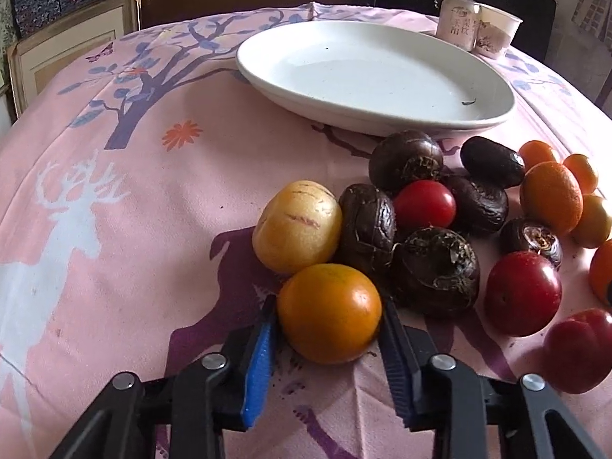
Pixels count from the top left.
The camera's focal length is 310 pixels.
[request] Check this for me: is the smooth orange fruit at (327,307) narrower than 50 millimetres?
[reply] yes
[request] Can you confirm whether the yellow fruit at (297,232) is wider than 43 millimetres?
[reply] no
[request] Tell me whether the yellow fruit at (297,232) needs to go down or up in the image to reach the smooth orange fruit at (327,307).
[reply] down
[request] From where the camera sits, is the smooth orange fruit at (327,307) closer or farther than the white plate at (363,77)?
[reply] closer
